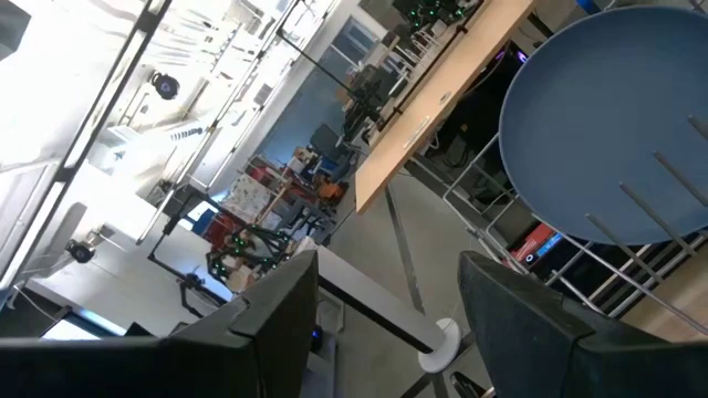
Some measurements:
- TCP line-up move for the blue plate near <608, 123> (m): 0.202 to the right / 0.016 up
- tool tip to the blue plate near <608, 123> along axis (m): 0.209
